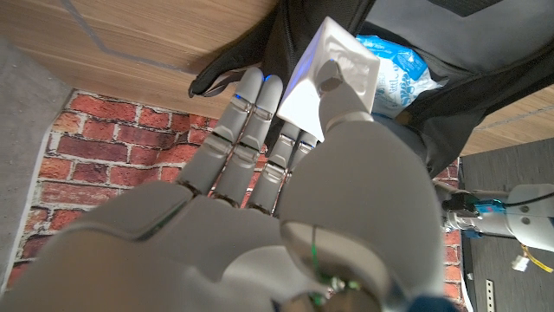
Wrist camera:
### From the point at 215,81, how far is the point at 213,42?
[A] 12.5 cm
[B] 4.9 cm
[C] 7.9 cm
[C] 7.9 cm

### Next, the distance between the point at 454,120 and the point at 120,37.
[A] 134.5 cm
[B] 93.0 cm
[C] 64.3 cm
[C] 64.3 cm

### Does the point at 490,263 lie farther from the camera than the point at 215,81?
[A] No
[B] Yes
[B] Yes

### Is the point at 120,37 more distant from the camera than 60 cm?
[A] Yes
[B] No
[B] No

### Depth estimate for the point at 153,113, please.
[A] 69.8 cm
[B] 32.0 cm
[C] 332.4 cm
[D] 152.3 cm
[A] 69.8 cm

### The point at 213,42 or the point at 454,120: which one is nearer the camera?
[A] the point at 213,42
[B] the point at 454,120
[B] the point at 454,120

